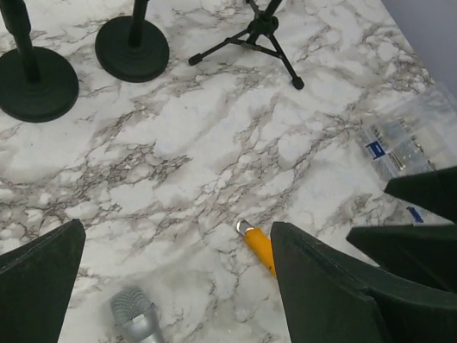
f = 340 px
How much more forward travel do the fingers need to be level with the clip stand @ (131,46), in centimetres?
Approx. 40 cm
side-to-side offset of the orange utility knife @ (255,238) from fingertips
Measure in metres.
0.09 m to the right
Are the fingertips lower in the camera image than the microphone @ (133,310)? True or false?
False
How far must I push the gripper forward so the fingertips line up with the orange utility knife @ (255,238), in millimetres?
Approx. 161 mm
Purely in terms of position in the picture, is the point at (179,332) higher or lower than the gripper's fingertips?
Lower
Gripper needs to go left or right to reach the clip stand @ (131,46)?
Left
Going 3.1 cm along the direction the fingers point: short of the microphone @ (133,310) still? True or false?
True
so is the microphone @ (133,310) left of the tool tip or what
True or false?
True
